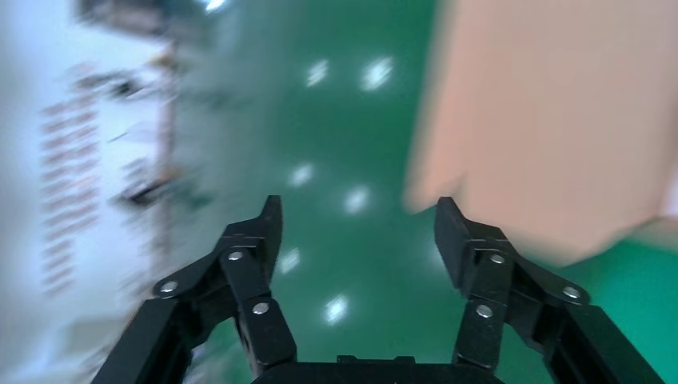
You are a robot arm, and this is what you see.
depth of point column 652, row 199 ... 23.6cm.
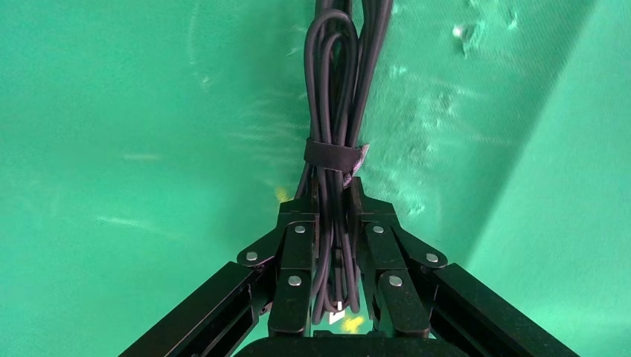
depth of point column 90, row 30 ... 14.6cm.
